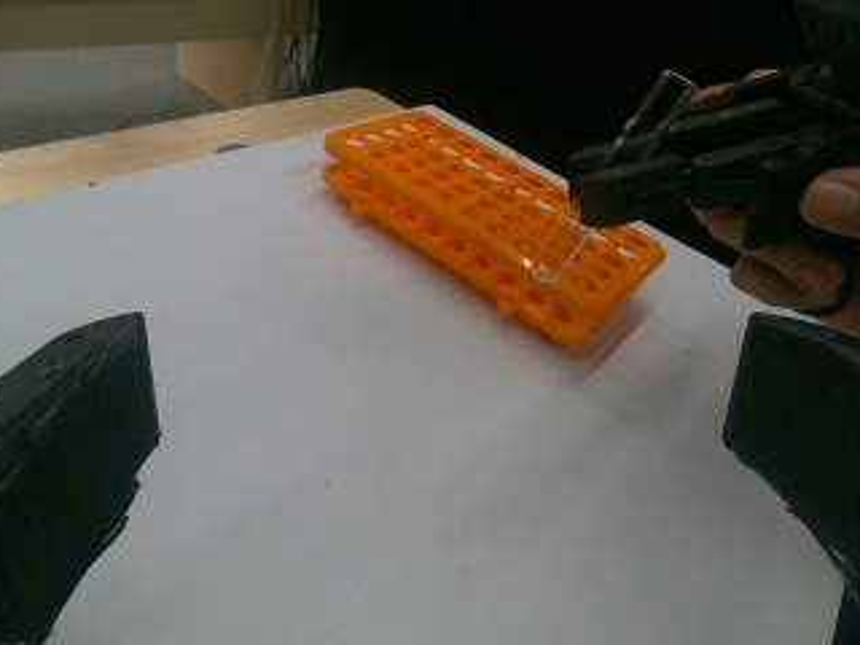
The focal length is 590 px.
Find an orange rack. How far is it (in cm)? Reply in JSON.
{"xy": [420, 178], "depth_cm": 42.2}
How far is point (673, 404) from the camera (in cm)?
36.8
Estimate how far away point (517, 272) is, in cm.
37.4
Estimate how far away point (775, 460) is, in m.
0.08
